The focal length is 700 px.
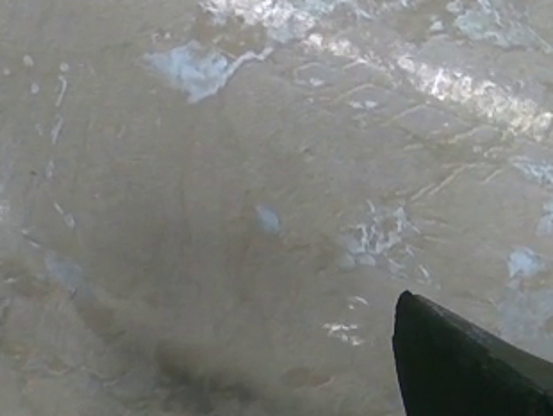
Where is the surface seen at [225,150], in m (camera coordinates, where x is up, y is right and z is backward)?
(0.016, -0.015, -0.201)

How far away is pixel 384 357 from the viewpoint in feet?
0.705

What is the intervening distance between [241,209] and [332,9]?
6.1 centimetres

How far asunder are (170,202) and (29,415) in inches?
3.09

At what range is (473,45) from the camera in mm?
205

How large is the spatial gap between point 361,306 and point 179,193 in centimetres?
6.3

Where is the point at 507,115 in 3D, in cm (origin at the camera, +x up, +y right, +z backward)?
(2.6, 6.5, -20.8)

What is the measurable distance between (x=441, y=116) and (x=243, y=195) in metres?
0.060

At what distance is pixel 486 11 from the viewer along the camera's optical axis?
204 mm

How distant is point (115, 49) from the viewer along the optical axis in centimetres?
19.3

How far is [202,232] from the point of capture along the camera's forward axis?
203 millimetres

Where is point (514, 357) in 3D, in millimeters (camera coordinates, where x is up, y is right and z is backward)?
(-22, 35, -109)

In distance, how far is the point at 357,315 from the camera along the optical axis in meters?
0.212

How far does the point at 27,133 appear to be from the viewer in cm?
19.4

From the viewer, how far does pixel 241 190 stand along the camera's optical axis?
20.3 cm

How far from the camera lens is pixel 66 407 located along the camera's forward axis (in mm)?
206

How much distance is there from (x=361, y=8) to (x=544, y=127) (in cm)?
6.3
